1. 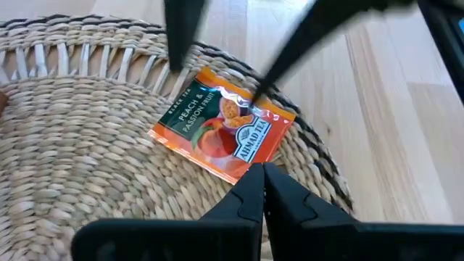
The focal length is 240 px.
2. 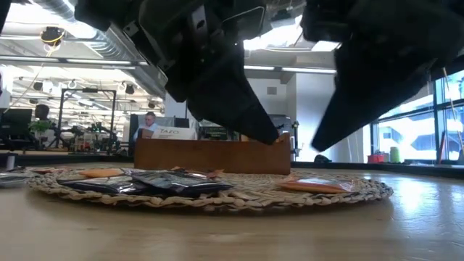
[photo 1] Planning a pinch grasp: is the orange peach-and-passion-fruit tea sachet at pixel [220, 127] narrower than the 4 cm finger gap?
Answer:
no
